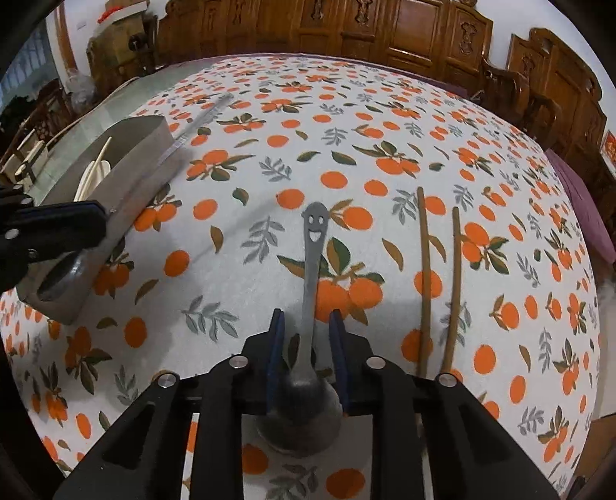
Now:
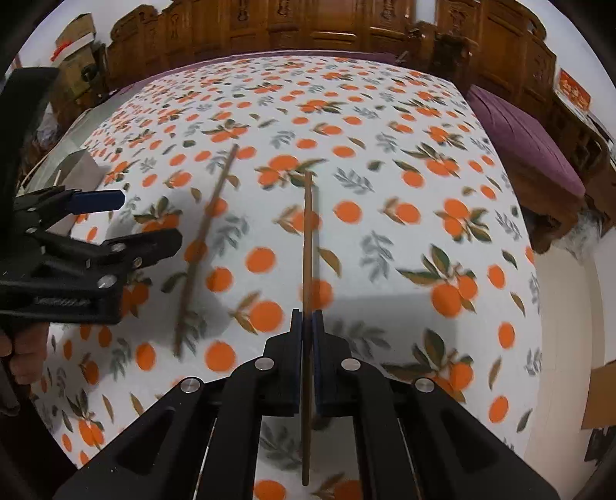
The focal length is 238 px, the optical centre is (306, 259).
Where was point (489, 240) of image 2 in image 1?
[585, 331]
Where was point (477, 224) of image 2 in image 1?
[581, 317]
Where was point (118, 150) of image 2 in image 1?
[202, 131]
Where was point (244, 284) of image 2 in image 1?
[473, 387]
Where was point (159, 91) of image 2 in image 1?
[241, 71]
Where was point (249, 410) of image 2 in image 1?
on the gripper
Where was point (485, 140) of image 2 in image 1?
[577, 225]
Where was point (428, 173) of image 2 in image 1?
[560, 266]
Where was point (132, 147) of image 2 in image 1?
[229, 132]
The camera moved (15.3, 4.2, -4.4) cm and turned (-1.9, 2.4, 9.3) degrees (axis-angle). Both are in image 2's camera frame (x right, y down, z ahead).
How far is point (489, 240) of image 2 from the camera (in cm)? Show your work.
In image 1: (585, 331)
Lens distortion: too large to triangulate
Depth: about 16.3 cm
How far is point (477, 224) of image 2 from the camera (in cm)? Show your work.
In image 1: (581, 317)
Lens distortion: too large to triangulate
Depth: about 17.1 cm
